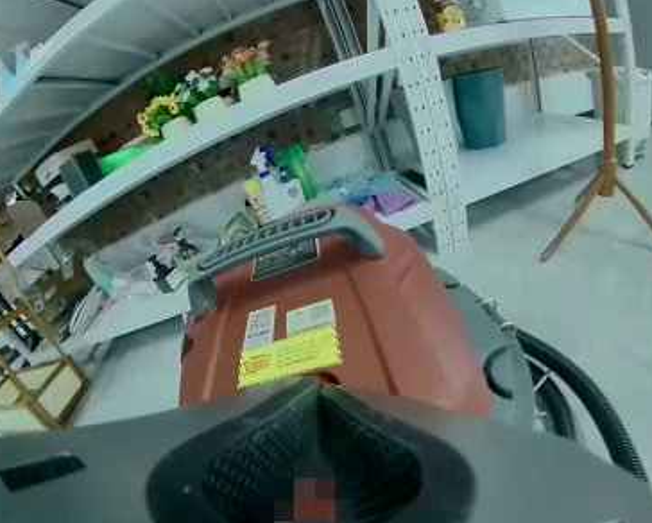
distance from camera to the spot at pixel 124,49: 66.8 centimetres.
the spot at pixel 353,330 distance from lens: 15.3 centimetres.
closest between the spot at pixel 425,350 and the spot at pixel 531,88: The spot at pixel 425,350.
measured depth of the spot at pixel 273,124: 119.1 centimetres.
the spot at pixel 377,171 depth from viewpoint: 125.2 centimetres.
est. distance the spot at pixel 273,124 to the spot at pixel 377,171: 54.5 centimetres.
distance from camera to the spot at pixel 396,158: 123.6 centimetres.
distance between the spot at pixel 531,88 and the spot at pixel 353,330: 180.0 centimetres.
